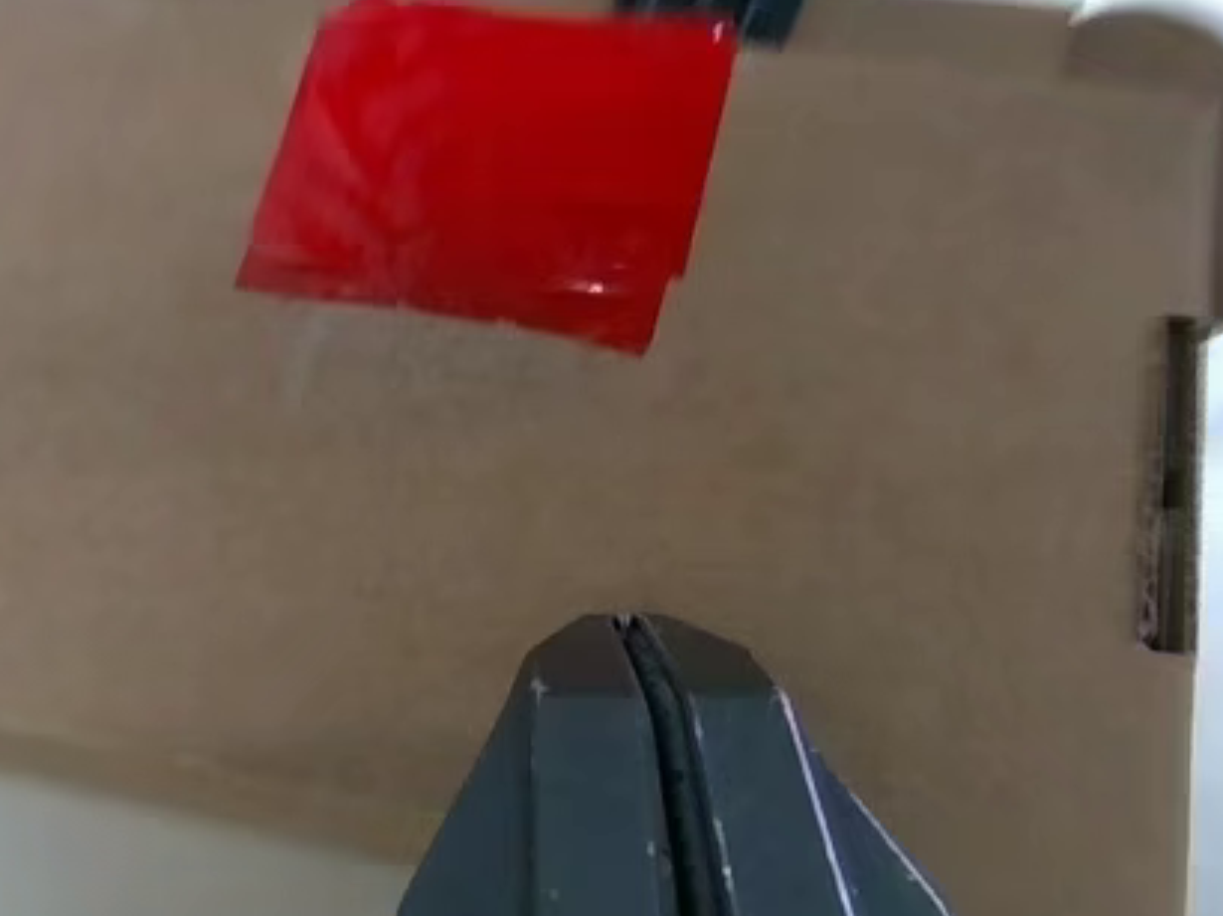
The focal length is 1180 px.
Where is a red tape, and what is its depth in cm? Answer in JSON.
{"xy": [487, 162], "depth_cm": 11.3}
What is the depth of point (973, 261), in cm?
11.1
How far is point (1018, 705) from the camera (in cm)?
9.8
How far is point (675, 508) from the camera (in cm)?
10.5
